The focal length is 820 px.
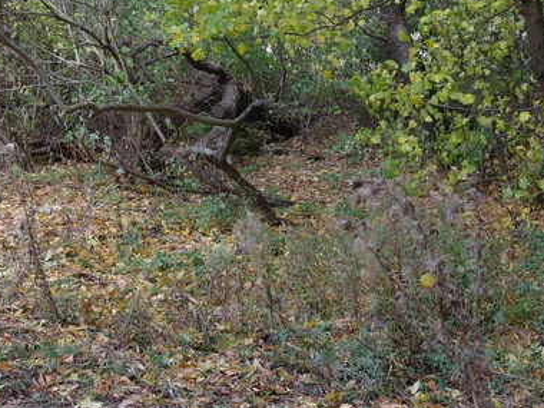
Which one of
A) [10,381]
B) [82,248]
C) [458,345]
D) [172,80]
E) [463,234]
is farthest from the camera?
[172,80]

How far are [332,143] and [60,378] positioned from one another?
9650 mm

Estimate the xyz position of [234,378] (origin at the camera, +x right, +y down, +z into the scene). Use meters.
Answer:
(-0.23, 1.06, 5.03)

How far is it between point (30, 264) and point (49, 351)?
4.47 feet

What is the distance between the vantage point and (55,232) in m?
8.78

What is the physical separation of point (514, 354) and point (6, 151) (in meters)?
6.52

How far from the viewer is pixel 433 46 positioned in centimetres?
755

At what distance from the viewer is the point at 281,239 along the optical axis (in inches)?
326

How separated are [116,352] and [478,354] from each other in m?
2.80

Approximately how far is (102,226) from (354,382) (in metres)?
4.97

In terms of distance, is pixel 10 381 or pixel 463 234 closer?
pixel 10 381

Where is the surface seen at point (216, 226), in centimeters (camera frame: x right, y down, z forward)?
(-62, 26, 931)

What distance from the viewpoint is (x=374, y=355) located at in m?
4.97

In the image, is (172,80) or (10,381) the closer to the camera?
(10,381)

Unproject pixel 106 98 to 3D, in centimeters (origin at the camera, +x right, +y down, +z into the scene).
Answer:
(-196, -126, 972)

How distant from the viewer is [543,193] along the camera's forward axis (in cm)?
951

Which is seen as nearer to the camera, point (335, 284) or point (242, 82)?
point (335, 284)

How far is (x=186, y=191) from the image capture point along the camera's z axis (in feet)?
34.2

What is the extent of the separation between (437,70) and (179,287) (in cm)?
345

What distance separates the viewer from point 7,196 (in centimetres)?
1066

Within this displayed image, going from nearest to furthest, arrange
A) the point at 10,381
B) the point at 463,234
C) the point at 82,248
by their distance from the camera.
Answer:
the point at 10,381 → the point at 463,234 → the point at 82,248

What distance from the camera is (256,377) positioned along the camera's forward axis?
505cm

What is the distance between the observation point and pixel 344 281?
229 inches
